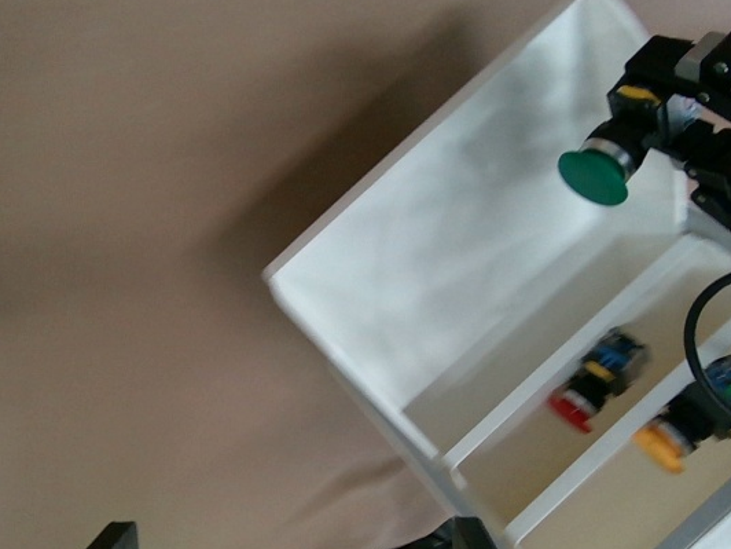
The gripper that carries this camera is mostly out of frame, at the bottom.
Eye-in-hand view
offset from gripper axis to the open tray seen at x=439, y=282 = right 89mm, then up 76mm
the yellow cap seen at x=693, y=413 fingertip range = 296mm
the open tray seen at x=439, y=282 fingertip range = 266mm
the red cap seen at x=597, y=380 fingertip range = 303mm
